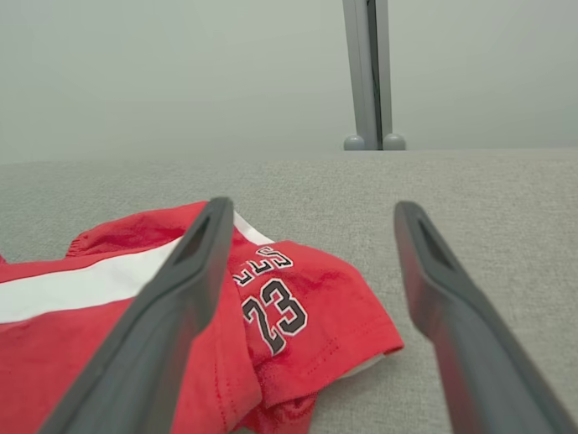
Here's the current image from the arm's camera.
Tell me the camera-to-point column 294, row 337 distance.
Approx. 219 millimetres.

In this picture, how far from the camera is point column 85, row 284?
Approx. 248 millimetres.

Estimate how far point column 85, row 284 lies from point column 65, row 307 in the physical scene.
Approx. 18 millimetres.

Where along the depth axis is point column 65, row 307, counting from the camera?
Approx. 233 millimetres.

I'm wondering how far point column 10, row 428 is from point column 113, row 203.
Approx. 254 millimetres.

